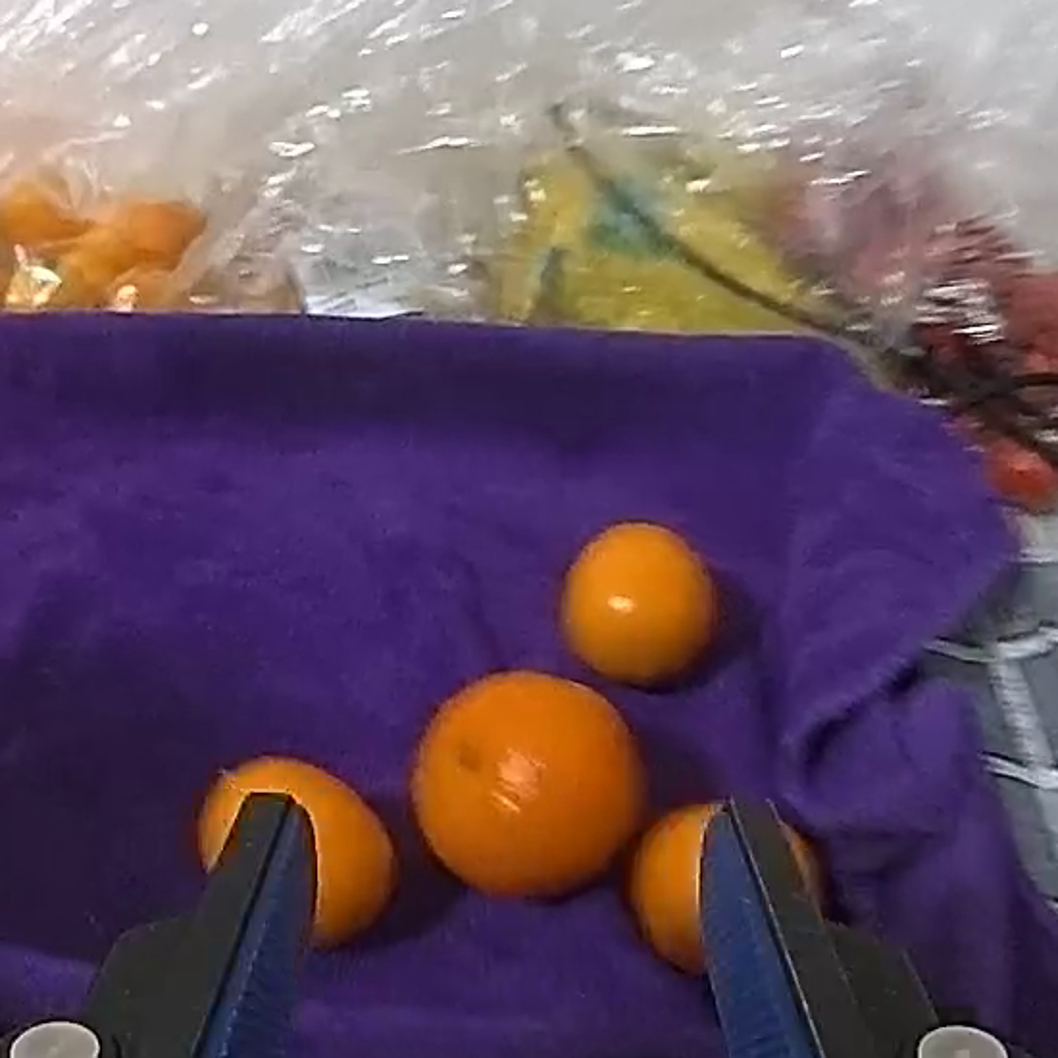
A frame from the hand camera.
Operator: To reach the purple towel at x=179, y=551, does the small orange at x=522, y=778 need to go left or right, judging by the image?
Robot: Left.
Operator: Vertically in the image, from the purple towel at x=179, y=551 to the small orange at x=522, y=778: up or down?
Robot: Down.
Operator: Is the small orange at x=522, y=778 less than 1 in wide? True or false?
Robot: False.
